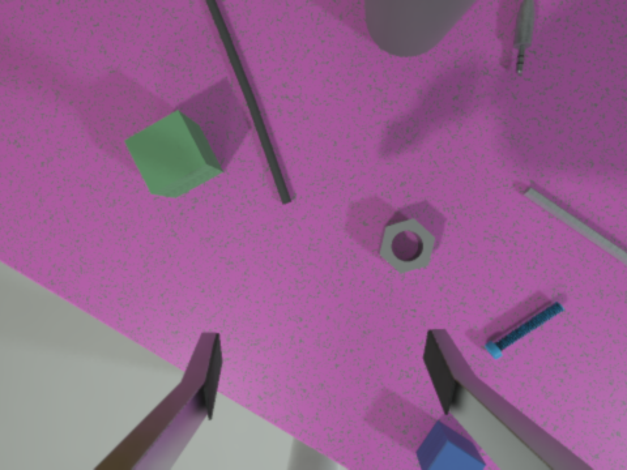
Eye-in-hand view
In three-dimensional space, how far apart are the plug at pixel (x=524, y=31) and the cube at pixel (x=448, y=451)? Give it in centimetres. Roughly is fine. 22 cm
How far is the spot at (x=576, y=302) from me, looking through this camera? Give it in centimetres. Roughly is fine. 23 cm
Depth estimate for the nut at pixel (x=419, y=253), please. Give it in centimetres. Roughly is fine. 22 cm
